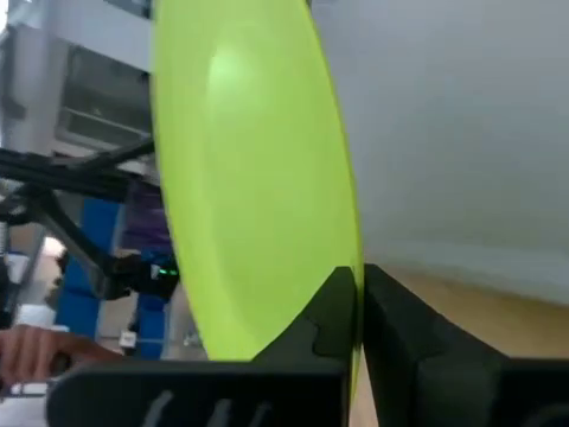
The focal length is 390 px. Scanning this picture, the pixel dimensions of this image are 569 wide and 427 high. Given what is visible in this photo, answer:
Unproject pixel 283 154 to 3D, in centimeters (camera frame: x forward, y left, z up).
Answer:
(14.2, 0.0, 2.2)

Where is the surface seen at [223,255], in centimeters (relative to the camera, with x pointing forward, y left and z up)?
(19.4, 3.0, -2.1)

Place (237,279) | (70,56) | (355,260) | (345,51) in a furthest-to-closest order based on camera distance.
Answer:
1. (70,56)
2. (345,51)
3. (237,279)
4. (355,260)

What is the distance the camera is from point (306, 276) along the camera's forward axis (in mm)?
139

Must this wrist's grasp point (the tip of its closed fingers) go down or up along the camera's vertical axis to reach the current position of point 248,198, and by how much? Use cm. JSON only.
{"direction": "up", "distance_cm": 2.6}

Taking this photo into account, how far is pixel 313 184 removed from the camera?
0.129m

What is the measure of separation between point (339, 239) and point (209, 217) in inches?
3.96

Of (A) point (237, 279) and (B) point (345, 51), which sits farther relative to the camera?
(B) point (345, 51)

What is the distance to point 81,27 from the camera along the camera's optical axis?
4079 mm

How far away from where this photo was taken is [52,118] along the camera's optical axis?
426.8 centimetres

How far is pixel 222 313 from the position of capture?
0.638ft

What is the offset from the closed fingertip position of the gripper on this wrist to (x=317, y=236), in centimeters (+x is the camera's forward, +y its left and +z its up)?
(2.4, 0.7, 1.1)

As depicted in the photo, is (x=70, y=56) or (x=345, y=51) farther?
(x=70, y=56)

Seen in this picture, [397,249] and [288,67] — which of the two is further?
[397,249]

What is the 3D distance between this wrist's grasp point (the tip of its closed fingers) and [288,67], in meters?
0.072

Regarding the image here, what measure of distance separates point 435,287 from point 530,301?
0.060m

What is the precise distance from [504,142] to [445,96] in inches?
2.68

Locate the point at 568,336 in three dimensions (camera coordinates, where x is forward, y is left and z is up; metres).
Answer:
(0.163, -0.129, -0.056)

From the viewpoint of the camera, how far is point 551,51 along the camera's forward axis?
19.1 centimetres

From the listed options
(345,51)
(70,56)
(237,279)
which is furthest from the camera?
(70,56)

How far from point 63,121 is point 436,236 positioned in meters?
4.871

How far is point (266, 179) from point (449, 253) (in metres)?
0.128

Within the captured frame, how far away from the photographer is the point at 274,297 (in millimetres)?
159

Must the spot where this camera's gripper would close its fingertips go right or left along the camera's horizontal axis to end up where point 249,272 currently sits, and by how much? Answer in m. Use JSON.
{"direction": "left", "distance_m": 0.034}

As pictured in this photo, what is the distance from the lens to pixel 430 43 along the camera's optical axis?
0.931 feet

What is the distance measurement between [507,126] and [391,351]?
0.187 m

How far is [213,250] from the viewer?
0.201 meters
